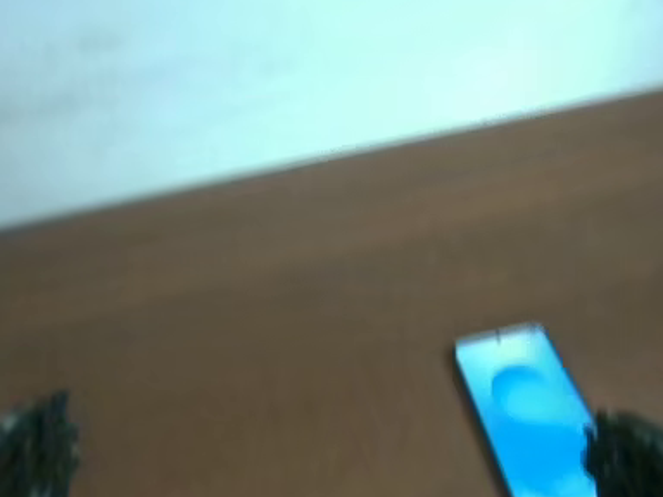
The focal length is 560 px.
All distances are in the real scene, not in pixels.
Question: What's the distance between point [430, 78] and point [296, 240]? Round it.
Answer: The 3D distance between point [430, 78] and point [296, 240] comes to 23 cm.

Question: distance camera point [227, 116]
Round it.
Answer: Point [227, 116] sits 56 cm from the camera.

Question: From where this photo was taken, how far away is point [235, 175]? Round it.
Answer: From where the picture was taken, point [235, 175] is about 61 cm away.

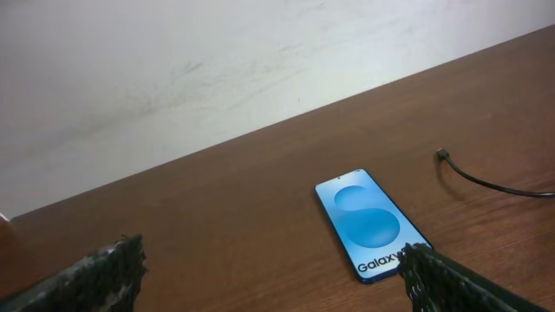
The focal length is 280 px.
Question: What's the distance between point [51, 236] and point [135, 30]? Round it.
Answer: The 3D distance between point [51, 236] and point [135, 30] comes to 40 cm.

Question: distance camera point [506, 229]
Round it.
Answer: Point [506, 229] sits 26 cm from the camera.

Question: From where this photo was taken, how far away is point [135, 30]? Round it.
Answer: From where the picture was taken, point [135, 30] is about 50 cm away.

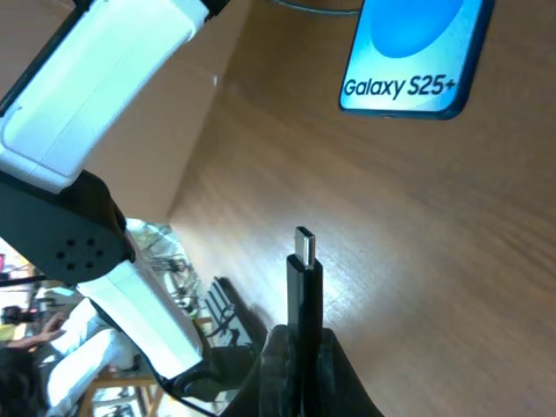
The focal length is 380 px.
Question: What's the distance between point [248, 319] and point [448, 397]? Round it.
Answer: The 3D distance between point [248, 319] and point [448, 397] comes to 36 cm.

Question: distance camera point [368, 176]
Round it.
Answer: Point [368, 176] sits 50 cm from the camera.

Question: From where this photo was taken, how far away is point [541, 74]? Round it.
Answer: From where the picture was taken, point [541, 74] is about 35 cm away.

